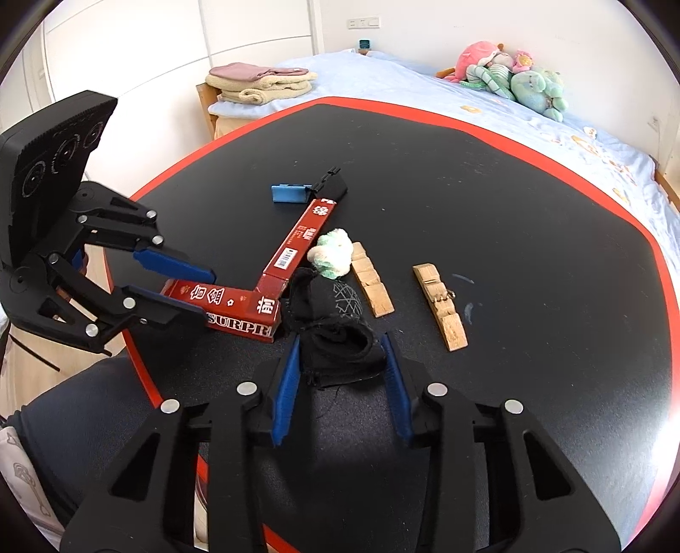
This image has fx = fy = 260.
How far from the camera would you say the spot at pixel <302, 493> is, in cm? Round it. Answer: 9
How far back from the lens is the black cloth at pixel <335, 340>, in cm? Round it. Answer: 11
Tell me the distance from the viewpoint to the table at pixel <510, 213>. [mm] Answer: 197
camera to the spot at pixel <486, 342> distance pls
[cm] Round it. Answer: 13
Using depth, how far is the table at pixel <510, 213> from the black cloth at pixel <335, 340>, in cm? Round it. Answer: 20
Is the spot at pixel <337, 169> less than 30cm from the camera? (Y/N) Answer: Y
